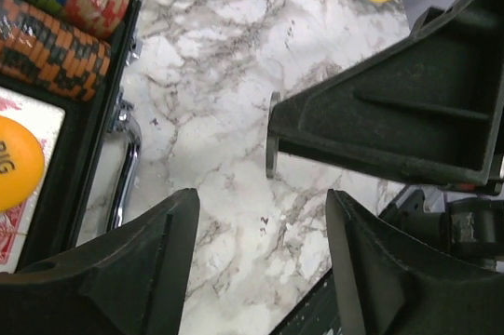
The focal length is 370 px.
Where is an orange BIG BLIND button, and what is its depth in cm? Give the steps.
Pixel: (10, 159)
Edge pixels: (10, 119), (10, 207)
Size in pixels = 207 − 119 = 88 px
True size ≈ 4.4 cm
Depth = focal length × true size / size in pixels = 370 × 4.4 / 88 = 18.5 cm
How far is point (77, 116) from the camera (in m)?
0.211
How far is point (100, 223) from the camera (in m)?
0.236
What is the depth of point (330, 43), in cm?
47.8
